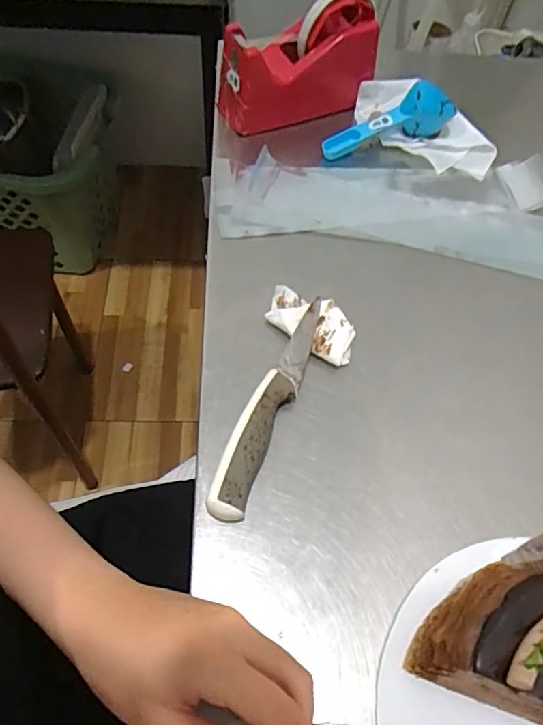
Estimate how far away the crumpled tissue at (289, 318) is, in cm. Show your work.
Edges: (273, 294), (351, 352)
Actual span parallel to the image plane ≈ 7.8 cm
Apparent span = √((351 − 273)² + (352 − 294)²) = 97 px
Focal length ≈ 520 px
Depth = focal length × actual span / apparent span = 520 × 7.8 / 97 = 41.8 cm
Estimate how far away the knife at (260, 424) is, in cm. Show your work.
Edges: (316, 299), (219, 521)
Actual span parallel to the image plane ≈ 17.5 cm
Apparent span = √((316 − 219)² + (521 − 299)²) = 242 px
Depth = focal length × actual span / apparent span = 520 × 17.5 / 242 = 37.6 cm
